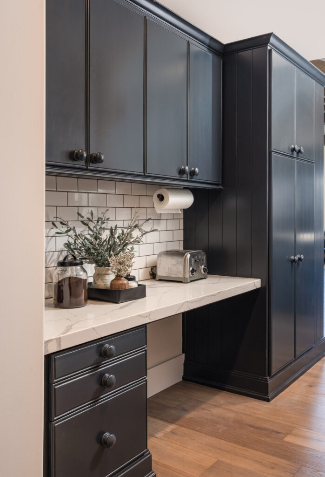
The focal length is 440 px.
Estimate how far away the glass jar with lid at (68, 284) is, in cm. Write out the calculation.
Opposite edges: (70, 254), (70, 308)
Real size ≈ 25.4 cm
Size in the image = 308 - 254 = 54 px
Depth = focal length * real size / size in the image = 440 * 25.4 / 54 = 207.0 cm
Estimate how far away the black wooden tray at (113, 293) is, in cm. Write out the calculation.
Opposite edges: (87, 293), (145, 294)
Real size ≈ 29.8 cm
Size in the image = sqrt((145 - 87)^2 + (294 - 293)^2) = 58 px
Depth = focal length * real size / size in the image = 440 * 29.8 / 58 = 226.1 cm
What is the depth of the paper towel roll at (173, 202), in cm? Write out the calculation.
Opposite edges: (152, 201), (193, 201)
Real size ≈ 27.3 cm
Size in the image = 193 - 152 = 41 px
Depth = focal length * real size / size in the image = 440 * 27.3 / 41 = 293.0 cm
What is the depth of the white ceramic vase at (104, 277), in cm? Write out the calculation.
Opposite edges: (92, 277), (114, 277)
Real size ≈ 11.3 cm
Size in the image = 114 - 92 = 22 px
Depth = focal length * real size / size in the image = 440 * 11.3 / 22 = 226.0 cm
